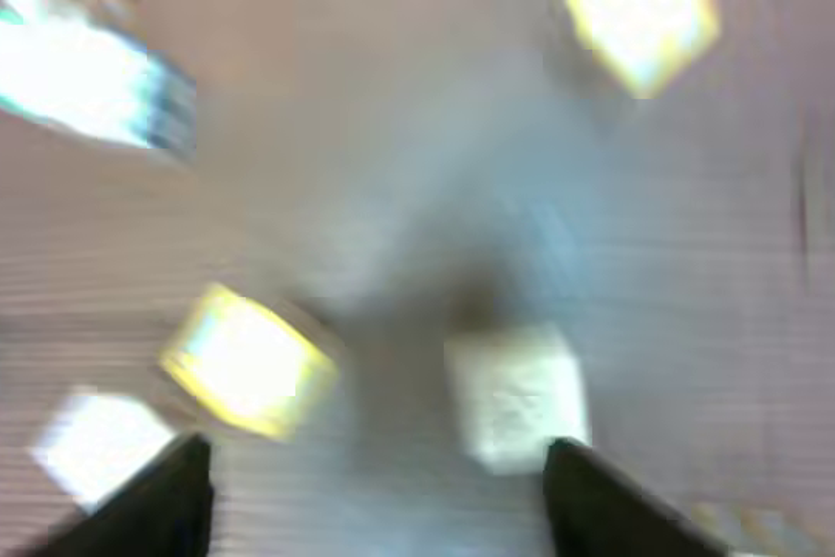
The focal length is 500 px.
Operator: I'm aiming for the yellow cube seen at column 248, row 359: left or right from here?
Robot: Left
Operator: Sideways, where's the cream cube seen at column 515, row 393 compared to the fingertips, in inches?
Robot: 1.3 inches to the right
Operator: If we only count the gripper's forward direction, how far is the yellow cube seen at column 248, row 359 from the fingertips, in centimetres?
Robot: Around 5.0 centimetres
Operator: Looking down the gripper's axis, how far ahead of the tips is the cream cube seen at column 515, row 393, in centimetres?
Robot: Around 3.8 centimetres
